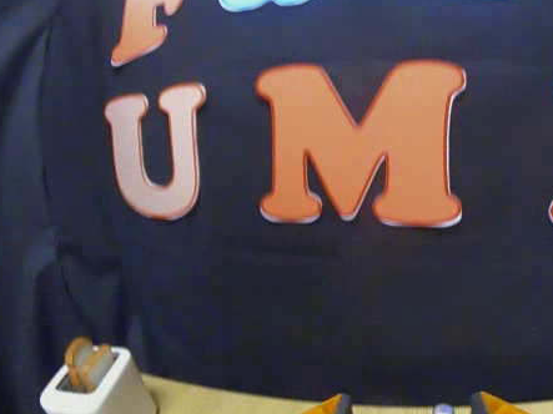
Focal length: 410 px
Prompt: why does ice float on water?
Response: Water expands as it freezes, so ice is less dense than liquid water.

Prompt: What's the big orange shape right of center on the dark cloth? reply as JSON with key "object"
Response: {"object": "letter M"}

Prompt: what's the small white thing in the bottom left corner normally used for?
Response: It looks like a toy toaster, so it's for pretend play at toasting bread.

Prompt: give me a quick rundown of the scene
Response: A dark cloth backdrop is decorated with large letters, including a pinkish U and an orange M, with other shapes cut off at the top and right edges. Below it is a light tan surface with a white toaster-like object holding brown slices at the lower left. Two orange-and-dark gripper tips poke in at the bottom edge.

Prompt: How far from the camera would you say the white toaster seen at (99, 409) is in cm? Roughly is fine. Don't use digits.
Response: Forty-nine centimetres.

